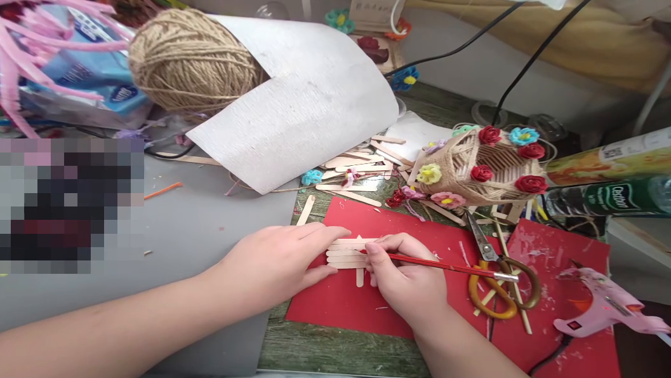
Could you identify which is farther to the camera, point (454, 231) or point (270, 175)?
point (454, 231)

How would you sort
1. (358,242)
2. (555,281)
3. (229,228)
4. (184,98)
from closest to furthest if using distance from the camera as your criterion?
(184,98) → (229,228) → (358,242) → (555,281)

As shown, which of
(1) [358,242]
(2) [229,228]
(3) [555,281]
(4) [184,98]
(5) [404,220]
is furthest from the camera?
(3) [555,281]

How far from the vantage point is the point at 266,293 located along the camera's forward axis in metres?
0.16

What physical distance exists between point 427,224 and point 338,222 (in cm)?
13.8

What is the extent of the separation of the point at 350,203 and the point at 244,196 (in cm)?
14.1

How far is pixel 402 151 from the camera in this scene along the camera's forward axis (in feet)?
1.08

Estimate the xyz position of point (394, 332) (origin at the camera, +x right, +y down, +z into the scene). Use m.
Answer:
(0.079, 0.251, 0.246)

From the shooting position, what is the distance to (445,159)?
0.26 metres

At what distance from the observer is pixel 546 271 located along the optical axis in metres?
0.34

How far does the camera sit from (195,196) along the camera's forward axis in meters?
0.24

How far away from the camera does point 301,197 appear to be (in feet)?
0.89

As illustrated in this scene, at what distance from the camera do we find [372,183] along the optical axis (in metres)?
0.30

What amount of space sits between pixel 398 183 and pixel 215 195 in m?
0.26

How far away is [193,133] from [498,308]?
49.5cm

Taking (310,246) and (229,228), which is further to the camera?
(229,228)

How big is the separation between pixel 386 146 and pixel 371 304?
0.985 ft

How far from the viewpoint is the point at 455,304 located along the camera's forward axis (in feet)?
0.94

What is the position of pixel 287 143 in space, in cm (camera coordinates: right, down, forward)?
(-5.1, -6.4, 21.9)

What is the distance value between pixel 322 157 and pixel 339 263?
182mm

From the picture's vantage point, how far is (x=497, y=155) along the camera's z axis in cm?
29.0

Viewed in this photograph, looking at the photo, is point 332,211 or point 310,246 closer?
point 310,246

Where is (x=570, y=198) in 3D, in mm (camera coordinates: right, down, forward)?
(409, 25, 371)
